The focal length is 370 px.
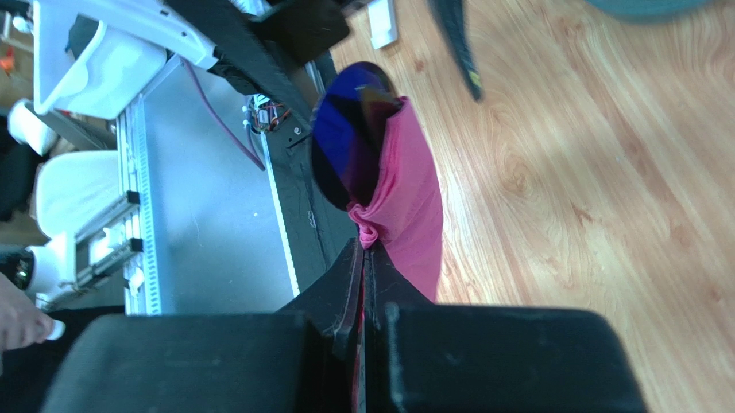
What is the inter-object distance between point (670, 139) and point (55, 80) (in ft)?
3.752

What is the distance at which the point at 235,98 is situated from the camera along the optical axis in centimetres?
67.5

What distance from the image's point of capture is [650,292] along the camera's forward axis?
31.6cm

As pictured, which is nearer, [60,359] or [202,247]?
[202,247]

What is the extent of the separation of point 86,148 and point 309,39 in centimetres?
159.4

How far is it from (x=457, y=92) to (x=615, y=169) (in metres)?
0.187

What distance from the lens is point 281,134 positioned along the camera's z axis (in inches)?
23.07

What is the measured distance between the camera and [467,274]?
404 millimetres

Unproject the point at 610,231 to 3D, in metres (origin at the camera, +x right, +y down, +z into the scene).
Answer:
(0.228, 0.024, 0.338)

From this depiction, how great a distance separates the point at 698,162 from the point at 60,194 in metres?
1.595

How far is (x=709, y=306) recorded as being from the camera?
294 millimetres

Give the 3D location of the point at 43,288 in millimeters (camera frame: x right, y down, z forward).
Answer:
(-751, 196, 862)

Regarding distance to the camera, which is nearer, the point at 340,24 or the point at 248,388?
the point at 248,388

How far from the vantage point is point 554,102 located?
38.0 centimetres

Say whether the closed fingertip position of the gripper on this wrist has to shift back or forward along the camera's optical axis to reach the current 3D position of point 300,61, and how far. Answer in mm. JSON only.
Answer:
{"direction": "forward", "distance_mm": 83}

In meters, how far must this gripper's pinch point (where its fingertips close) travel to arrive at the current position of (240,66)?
0.114

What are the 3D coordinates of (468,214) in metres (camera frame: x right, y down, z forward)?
(0.118, 0.010, 0.413)

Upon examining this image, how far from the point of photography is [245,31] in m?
0.176

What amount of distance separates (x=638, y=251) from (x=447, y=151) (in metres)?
0.212

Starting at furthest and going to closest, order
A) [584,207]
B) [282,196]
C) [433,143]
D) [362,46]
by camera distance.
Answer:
[282,196] > [362,46] > [433,143] > [584,207]

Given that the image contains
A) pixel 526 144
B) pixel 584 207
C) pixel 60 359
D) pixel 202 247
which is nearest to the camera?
pixel 584 207

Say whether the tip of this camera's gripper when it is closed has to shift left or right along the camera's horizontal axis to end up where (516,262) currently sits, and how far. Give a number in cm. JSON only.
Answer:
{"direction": "right", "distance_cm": 15.8}

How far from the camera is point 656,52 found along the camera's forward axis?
339mm

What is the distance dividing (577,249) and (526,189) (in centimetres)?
7.6

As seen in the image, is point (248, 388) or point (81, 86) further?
point (81, 86)

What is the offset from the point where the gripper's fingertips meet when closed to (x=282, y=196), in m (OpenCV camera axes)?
(-0.123, -0.031, 0.418)

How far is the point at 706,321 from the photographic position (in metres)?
0.294
